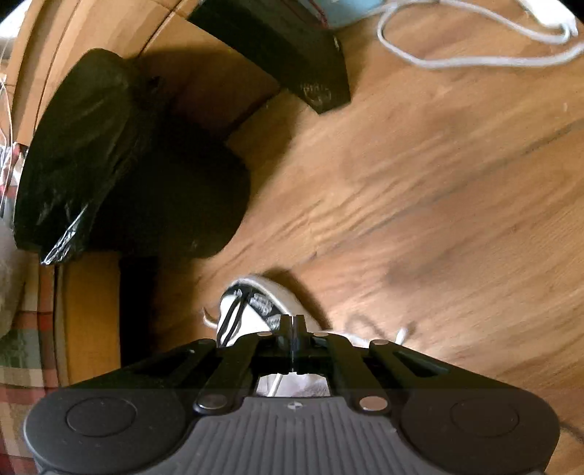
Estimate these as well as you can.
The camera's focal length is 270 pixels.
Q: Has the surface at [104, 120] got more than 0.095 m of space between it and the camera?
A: Yep
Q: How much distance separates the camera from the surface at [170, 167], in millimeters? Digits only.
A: 286
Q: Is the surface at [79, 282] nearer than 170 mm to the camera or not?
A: Nope
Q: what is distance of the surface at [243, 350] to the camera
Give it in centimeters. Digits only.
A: 8.7
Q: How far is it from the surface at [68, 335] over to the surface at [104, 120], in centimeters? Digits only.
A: 37.8
